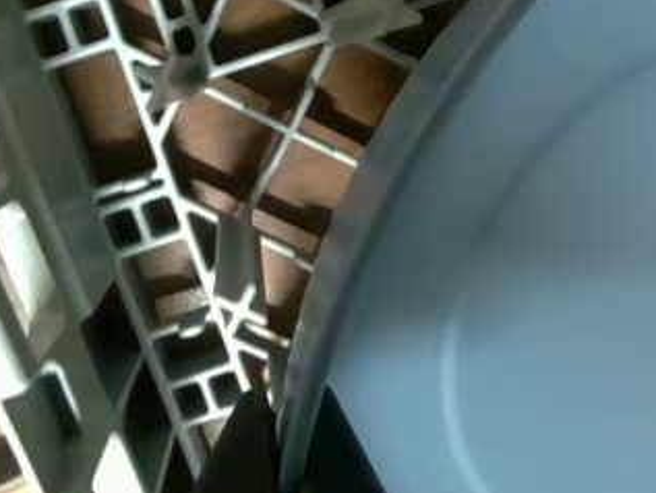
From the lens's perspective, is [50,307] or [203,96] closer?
[50,307]

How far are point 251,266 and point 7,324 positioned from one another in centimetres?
6.6

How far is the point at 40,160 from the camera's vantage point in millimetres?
184

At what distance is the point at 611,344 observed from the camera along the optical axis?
11.7 centimetres

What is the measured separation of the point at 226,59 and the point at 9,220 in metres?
0.09

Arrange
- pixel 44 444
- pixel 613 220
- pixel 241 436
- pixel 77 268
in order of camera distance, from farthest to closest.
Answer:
pixel 77 268, pixel 44 444, pixel 613 220, pixel 241 436

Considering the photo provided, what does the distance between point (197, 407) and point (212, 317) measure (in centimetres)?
3.5

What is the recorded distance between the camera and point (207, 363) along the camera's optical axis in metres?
0.24

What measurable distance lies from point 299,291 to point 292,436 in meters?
0.17

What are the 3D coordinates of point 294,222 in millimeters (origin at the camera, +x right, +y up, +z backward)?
(-13, 9, -246)

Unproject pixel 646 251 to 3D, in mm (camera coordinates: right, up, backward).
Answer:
(50, -1, -111)

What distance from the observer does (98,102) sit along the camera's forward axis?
0.22 m

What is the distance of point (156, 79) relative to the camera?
0.681 feet

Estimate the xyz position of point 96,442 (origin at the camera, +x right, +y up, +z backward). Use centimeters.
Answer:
(-6.1, -5.1, -17.5)

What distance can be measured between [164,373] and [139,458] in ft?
0.11

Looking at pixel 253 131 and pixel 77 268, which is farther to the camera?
pixel 253 131

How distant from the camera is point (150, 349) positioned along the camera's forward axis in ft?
0.77

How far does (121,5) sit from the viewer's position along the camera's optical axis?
20.9 centimetres

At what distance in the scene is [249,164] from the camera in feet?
0.77

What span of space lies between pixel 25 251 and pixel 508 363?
4.78 inches

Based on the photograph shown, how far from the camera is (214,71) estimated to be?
214 millimetres

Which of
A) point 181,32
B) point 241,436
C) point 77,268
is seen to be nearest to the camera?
point 241,436
